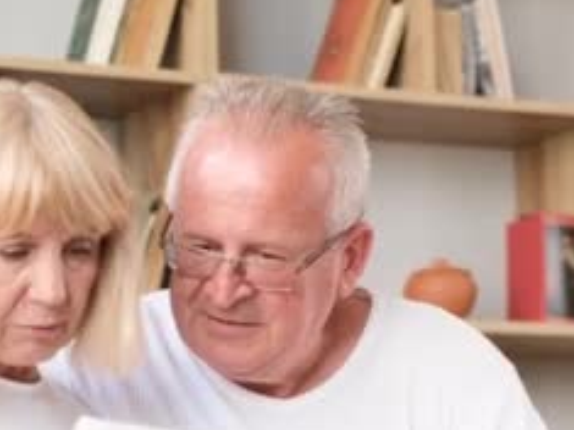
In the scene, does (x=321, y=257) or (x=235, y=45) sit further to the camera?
(x=235, y=45)

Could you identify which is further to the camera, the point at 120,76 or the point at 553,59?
the point at 553,59

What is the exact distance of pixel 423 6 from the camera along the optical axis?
4.16 meters

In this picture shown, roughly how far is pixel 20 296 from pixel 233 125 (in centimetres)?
41

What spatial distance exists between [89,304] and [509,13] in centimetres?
286

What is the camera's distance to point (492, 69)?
4277 mm

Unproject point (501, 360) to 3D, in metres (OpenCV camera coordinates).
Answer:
(0.20, 0.13, 2.20)

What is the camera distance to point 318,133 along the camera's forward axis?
212cm

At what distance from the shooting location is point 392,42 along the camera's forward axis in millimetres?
4165

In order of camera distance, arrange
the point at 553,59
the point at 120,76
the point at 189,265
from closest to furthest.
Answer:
the point at 189,265 < the point at 120,76 < the point at 553,59

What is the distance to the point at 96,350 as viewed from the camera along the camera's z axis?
1.83 metres

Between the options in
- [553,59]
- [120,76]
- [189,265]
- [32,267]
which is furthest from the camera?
[553,59]

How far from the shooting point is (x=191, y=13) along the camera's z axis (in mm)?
3946

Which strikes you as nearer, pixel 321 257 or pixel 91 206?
pixel 91 206

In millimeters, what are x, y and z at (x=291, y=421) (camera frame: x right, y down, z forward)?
(4, 187, 2137)

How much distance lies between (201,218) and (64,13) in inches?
83.0

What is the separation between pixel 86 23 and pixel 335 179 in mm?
1912

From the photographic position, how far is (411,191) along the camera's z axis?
14.5ft

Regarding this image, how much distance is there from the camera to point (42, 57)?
402cm

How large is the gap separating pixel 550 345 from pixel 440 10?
25.1 inches

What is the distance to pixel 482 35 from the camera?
4277mm

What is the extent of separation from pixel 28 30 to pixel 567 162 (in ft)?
3.46

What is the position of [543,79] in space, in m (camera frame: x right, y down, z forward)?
(0.50, -0.26, 4.62)
